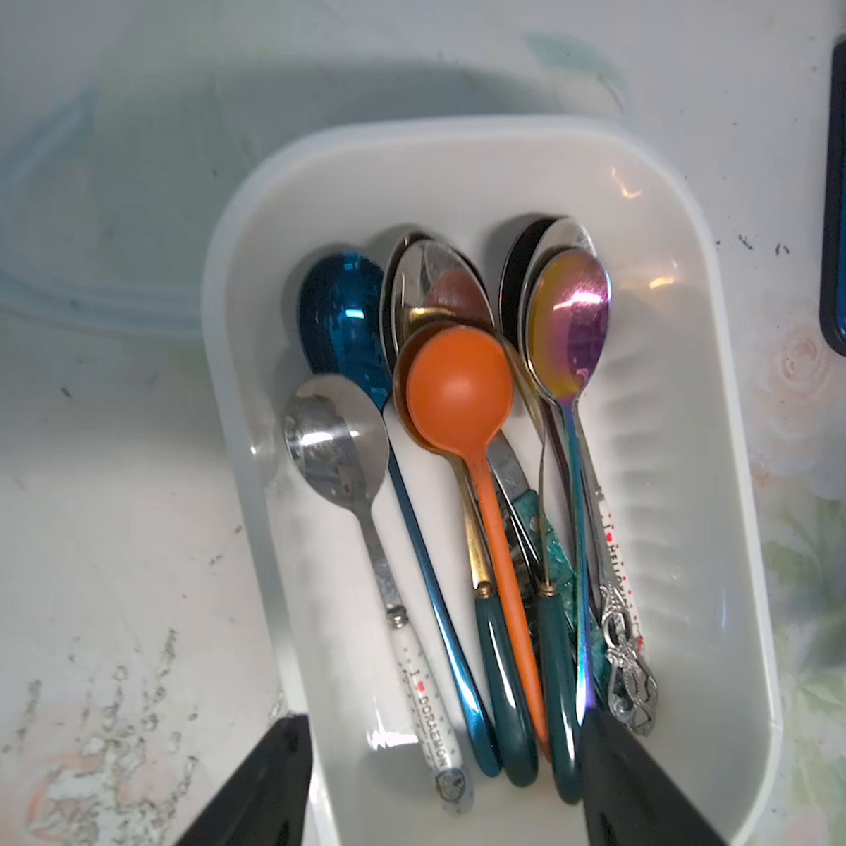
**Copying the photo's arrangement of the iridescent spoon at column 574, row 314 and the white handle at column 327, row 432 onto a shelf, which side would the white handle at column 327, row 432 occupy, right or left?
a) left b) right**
a

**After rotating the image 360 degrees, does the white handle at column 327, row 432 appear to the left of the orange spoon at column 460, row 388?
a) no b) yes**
b

